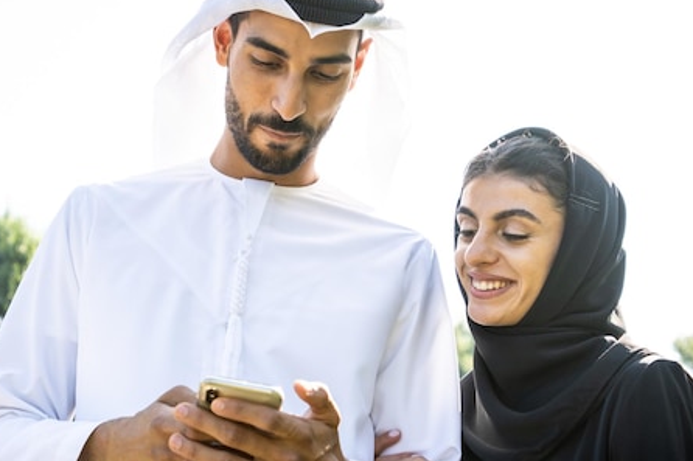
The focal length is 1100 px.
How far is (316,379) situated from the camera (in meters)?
2.84

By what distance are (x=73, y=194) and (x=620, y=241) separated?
5.60 ft

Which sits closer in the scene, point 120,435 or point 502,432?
point 120,435

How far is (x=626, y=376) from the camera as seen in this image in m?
3.06

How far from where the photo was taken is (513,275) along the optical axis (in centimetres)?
332

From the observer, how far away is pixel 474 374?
11.9ft

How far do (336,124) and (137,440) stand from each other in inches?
61.3

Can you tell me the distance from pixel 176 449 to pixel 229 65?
1.27m

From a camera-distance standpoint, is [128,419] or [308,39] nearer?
[128,419]

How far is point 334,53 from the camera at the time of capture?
3.02 metres

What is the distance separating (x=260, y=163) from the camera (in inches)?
120

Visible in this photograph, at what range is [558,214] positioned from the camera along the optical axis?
11.0ft

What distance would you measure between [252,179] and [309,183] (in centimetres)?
19

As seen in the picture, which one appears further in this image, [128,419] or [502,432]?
[502,432]

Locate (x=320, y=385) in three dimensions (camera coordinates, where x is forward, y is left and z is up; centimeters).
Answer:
(228, 5, -32)

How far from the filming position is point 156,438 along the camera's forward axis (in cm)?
233

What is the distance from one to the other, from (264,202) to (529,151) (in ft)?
2.87

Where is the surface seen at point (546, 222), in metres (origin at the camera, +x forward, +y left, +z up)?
(3.32, -0.60, 0.02)

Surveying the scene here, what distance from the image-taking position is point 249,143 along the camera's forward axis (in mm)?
3042

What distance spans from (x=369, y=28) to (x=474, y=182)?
0.62 m

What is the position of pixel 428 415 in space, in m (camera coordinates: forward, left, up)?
(2.96, -0.22, -0.50)
